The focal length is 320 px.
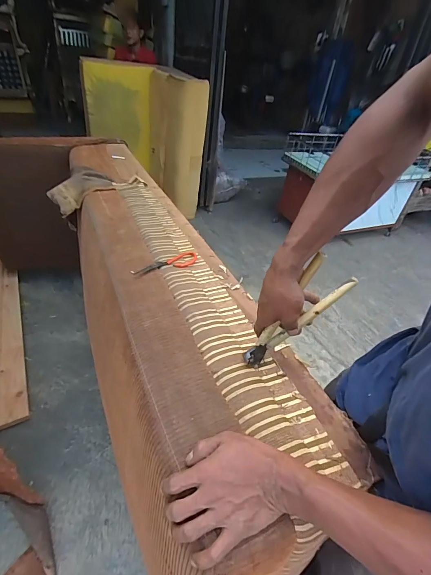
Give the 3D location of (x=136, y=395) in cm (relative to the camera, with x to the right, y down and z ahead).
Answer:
(-12.9, 17.8, 52.7)

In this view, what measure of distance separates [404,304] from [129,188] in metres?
1.887

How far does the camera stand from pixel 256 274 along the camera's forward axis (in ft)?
6.945

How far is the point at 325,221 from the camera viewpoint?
398mm

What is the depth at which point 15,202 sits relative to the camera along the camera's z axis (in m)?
1.490

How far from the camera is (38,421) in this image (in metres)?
1.209

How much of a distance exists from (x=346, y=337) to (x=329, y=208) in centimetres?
160.2

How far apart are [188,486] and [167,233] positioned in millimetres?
644

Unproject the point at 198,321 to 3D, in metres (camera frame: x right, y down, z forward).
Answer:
(-0.032, 0.065, 0.615)

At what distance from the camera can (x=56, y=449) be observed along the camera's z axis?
3.782 feet

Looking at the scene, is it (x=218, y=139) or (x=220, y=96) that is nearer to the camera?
(x=220, y=96)

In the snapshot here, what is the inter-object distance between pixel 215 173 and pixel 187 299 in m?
2.225

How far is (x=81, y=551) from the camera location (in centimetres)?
95.0

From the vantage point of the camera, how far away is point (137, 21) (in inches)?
82.11

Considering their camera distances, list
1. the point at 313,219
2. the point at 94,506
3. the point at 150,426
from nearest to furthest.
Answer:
the point at 313,219 < the point at 150,426 < the point at 94,506

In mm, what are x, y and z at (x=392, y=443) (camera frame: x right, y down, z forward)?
(183, 161, 330)

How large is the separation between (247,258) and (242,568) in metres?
1.980

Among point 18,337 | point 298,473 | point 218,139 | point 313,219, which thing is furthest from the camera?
point 218,139

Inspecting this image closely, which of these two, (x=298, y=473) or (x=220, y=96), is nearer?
(x=298, y=473)

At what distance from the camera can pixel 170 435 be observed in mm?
447

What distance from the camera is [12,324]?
1508 millimetres

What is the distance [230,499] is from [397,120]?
0.450 metres

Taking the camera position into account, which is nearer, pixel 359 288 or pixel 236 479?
pixel 236 479
